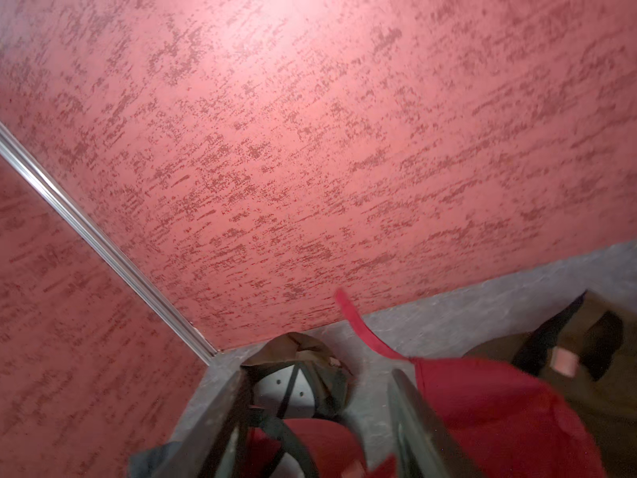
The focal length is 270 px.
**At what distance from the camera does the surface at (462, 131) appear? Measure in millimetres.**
424 mm

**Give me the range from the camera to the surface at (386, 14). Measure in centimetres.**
37.0 cm

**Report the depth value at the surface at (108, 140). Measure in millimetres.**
576 mm

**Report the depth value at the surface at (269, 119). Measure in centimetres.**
47.5 cm

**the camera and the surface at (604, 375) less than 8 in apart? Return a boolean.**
False

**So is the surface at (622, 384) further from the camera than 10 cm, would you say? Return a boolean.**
True

